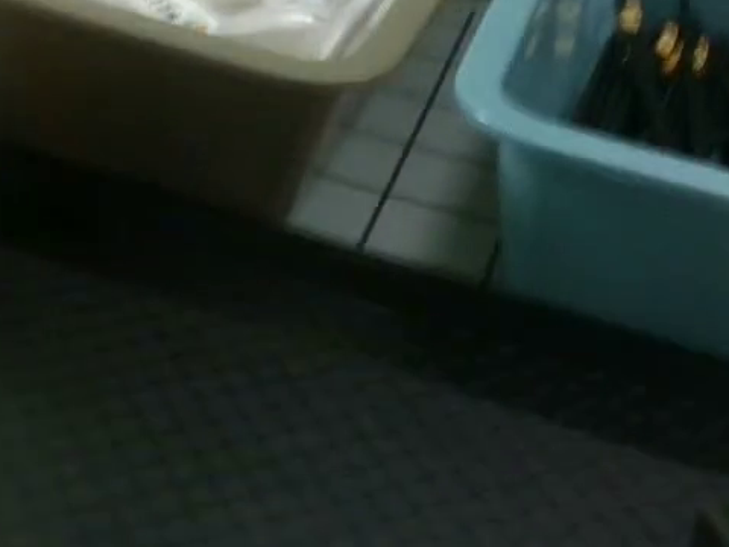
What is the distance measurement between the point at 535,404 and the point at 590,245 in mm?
54

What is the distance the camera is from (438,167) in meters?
0.545

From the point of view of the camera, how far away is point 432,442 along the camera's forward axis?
1.390ft

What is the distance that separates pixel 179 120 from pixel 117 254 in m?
0.053

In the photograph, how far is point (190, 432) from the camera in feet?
1.356

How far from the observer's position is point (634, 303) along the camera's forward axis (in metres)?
0.458

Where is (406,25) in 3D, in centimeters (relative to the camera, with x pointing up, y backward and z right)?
(8.2, -45.4, 1.4)

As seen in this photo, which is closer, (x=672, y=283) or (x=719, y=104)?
(x=672, y=283)

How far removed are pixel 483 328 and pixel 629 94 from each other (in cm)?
18.6

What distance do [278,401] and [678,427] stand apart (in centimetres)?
12.6

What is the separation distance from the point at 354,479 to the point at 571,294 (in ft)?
0.353

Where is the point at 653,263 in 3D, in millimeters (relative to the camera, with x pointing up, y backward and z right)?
(3, -440, 91)

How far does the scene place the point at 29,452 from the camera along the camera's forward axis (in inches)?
15.67

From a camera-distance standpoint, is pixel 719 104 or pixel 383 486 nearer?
pixel 383 486

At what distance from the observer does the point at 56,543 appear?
1.225ft

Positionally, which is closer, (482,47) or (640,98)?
(482,47)

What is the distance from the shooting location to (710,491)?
1.387 ft

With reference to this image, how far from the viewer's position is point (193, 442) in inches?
16.15

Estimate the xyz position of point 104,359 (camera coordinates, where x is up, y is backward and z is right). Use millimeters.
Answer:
(-27, -433, -83)

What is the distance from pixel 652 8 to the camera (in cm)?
68.2

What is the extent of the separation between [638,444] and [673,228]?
6.8 cm
